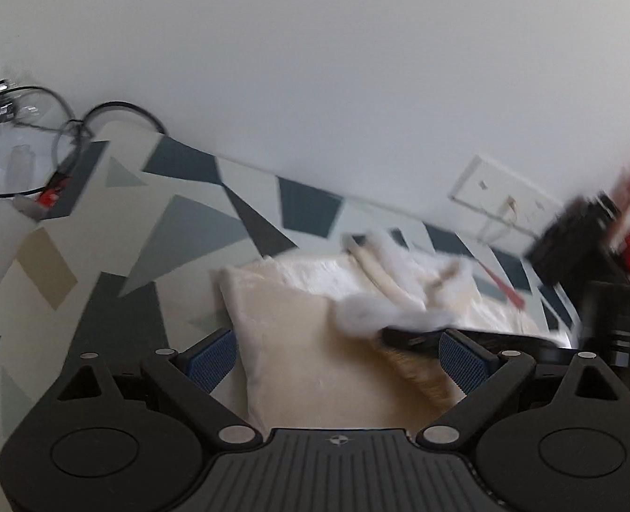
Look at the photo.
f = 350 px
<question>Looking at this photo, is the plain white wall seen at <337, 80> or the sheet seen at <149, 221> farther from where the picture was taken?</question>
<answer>Of the plain white wall seen at <337, 80> and the sheet seen at <149, 221>, the more distant from the viewpoint is the plain white wall.</answer>
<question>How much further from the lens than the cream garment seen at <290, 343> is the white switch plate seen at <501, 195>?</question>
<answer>How much farther the white switch plate seen at <501, 195> is than the cream garment seen at <290, 343> from the camera: 290 mm.</answer>
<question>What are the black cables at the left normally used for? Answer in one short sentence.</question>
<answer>They are normally used to carry power or signals between devices.</answer>
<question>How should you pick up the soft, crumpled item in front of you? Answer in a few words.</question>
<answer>Pinch a fold and lift gently.</answer>
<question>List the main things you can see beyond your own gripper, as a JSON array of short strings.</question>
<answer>["patterned cloth", "cream fabric item", "white wall", "white wall plate", "black cables"]</answer>
